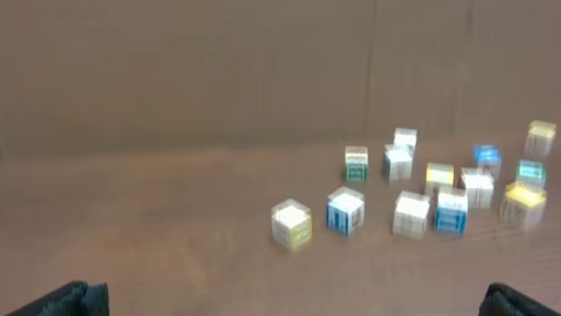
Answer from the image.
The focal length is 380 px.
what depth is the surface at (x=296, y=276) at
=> 35.0 centimetres
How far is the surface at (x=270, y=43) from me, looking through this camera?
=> 57.5 centimetres
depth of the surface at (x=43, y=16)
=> 56.7 centimetres
